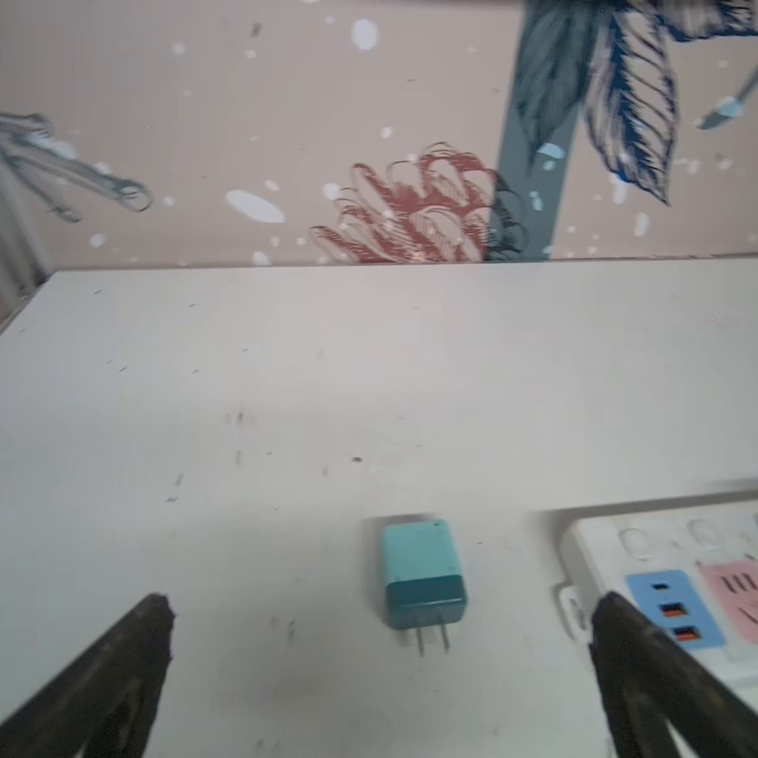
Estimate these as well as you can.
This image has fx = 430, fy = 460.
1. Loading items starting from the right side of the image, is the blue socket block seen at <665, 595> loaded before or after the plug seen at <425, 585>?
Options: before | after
before
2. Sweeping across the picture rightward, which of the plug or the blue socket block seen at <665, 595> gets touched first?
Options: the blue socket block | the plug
the plug
